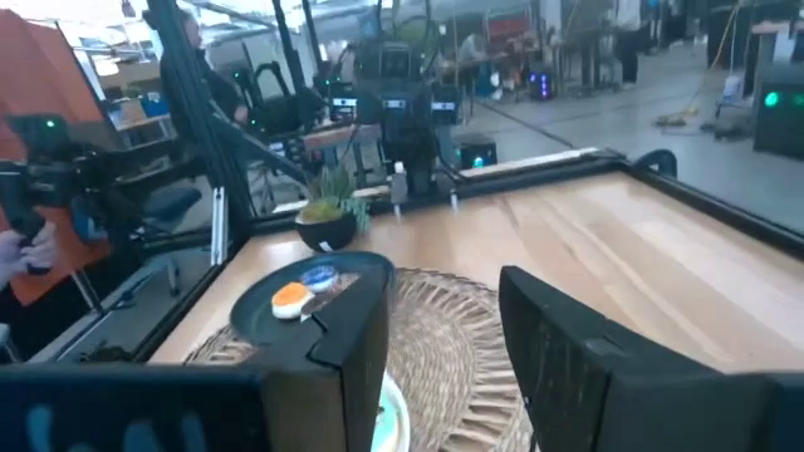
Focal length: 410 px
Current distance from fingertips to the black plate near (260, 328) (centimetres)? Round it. The black plate near (260, 328) is 39 centimetres away.
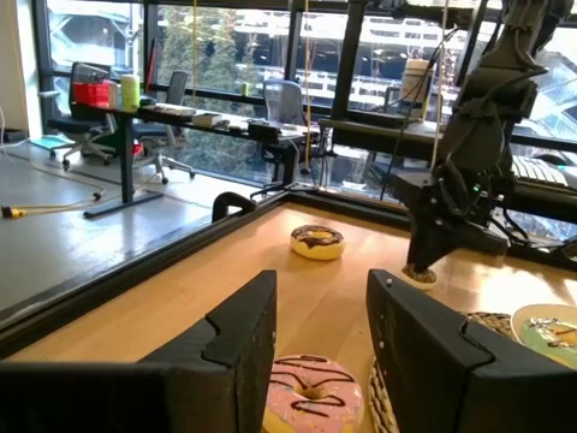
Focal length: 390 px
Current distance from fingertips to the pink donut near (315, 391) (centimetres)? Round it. The pink donut near (315, 391) is 22 centimetres away.
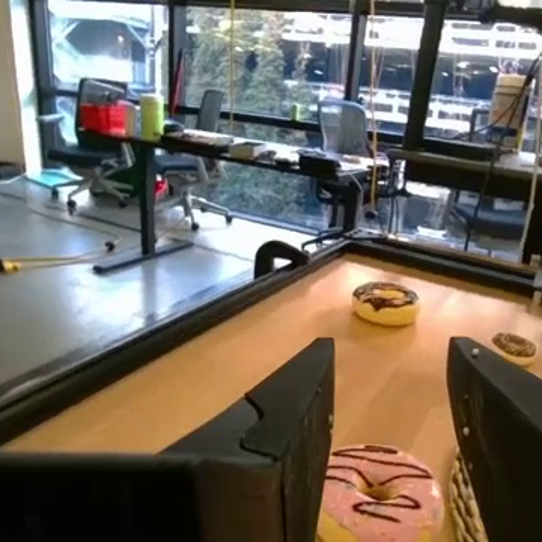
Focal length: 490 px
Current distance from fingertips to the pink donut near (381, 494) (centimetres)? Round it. The pink donut near (381, 494) is 21 centimetres away.
